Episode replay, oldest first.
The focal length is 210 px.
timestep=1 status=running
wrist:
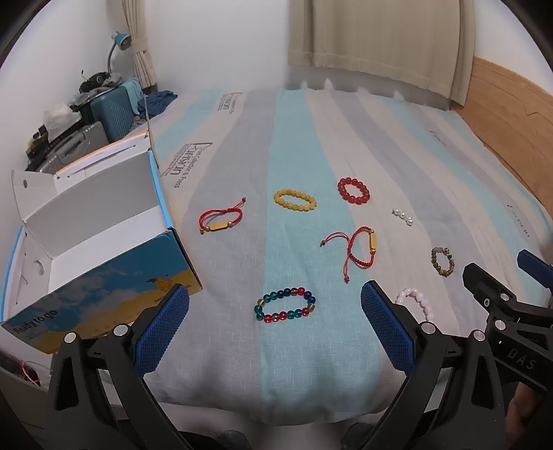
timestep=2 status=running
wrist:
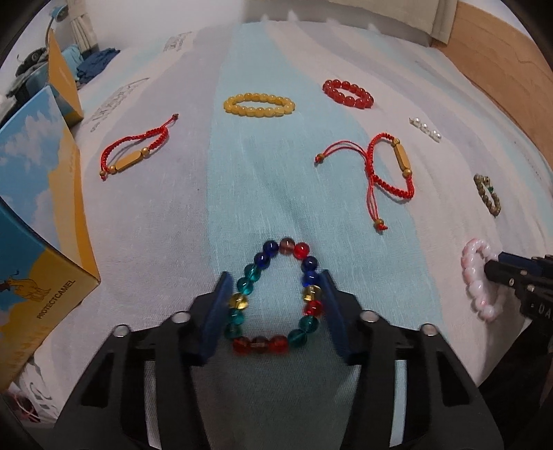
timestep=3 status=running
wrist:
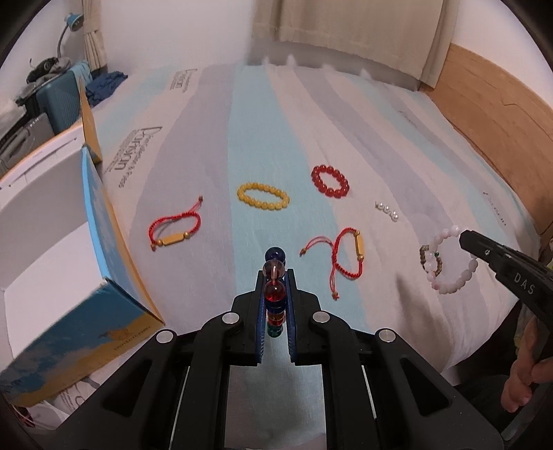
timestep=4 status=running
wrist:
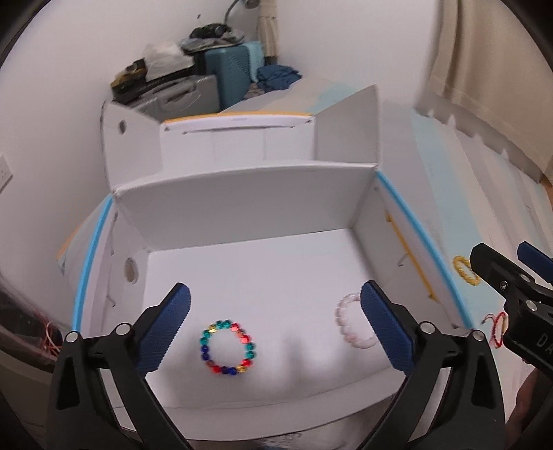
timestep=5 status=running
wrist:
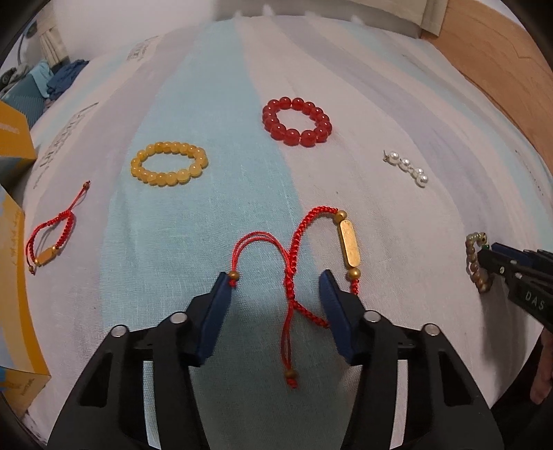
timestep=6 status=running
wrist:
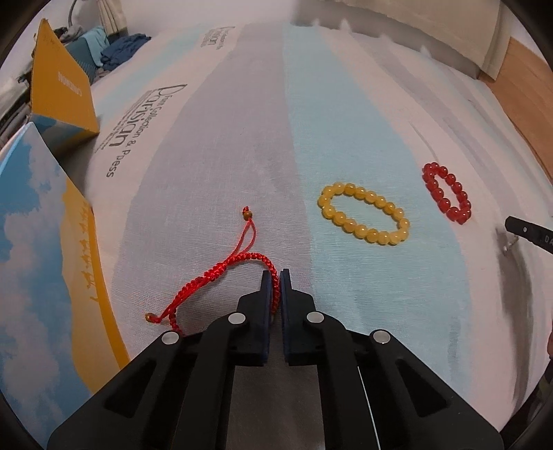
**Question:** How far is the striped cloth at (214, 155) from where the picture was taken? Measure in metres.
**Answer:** 0.194 m

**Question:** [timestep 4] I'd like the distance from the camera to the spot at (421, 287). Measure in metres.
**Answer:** 0.187 m

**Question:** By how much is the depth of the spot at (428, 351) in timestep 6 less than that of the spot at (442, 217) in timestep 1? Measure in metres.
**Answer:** 0.251 m

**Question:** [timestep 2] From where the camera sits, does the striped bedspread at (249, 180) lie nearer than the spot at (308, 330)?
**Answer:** No

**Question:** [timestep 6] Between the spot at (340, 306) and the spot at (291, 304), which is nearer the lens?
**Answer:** The spot at (291, 304)

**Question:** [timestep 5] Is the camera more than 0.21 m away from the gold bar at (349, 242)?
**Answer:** No

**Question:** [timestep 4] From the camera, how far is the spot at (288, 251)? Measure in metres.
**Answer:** 0.306 m

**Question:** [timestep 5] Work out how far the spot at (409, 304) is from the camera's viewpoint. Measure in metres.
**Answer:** 0.109 m

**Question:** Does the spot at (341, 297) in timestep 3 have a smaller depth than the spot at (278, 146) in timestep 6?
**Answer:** No

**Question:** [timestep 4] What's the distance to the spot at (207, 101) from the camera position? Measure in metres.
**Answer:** 0.723 m

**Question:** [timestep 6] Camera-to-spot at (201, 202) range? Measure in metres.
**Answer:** 0.162 m

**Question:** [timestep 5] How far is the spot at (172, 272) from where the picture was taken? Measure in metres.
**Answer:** 0.116 m

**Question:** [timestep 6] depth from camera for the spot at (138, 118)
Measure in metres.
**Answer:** 0.250 m

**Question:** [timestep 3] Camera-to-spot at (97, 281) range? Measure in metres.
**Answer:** 0.097 m

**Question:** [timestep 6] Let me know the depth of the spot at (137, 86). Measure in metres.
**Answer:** 0.343 m

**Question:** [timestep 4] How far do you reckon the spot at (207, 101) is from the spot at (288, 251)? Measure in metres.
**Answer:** 0.746 m

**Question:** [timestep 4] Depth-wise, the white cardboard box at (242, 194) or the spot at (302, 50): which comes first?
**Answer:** The white cardboard box at (242, 194)

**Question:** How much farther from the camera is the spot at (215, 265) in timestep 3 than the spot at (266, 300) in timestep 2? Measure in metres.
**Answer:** 0.134 m

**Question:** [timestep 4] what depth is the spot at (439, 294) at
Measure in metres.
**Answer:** 0.160 m

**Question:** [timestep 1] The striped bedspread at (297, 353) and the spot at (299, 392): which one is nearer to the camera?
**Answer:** The spot at (299, 392)

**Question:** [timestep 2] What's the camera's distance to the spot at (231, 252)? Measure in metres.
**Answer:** 0.123 m

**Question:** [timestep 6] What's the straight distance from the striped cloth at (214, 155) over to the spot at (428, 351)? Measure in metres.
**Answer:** 0.252 m

